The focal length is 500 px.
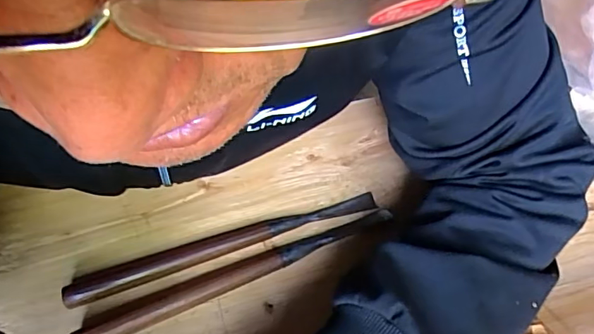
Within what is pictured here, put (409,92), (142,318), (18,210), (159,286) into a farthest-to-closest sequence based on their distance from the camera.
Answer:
(18,210) → (159,286) → (142,318) → (409,92)

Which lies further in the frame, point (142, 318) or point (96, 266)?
point (96, 266)

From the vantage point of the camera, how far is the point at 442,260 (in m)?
0.29

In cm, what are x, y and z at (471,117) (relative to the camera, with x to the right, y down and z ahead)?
(10.9, -3.1, 31.1)

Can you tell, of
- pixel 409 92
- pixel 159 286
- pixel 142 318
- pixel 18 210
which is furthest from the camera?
pixel 18 210

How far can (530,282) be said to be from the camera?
0.30 m

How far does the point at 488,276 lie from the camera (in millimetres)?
284

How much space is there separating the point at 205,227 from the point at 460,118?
225 millimetres

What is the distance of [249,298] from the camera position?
0.38 metres

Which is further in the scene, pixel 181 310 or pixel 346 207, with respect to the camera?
pixel 346 207

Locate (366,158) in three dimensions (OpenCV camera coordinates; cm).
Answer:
(6.7, -0.8, 47.8)

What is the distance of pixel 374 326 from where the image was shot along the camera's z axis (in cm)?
27.0

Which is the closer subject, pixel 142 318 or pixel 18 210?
pixel 142 318

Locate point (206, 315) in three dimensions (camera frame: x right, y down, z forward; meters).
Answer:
(-0.068, 0.111, 0.370)

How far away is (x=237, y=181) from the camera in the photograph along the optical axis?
17.79 inches

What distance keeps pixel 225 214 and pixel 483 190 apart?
8.39 inches

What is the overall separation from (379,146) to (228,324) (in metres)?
0.23

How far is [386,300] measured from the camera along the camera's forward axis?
272 millimetres

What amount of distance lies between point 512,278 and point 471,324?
0.04 meters

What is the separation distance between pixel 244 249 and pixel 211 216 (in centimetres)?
4.3

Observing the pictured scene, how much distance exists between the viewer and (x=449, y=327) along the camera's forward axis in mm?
267

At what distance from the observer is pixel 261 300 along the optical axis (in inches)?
14.89

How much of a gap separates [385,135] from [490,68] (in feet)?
0.66
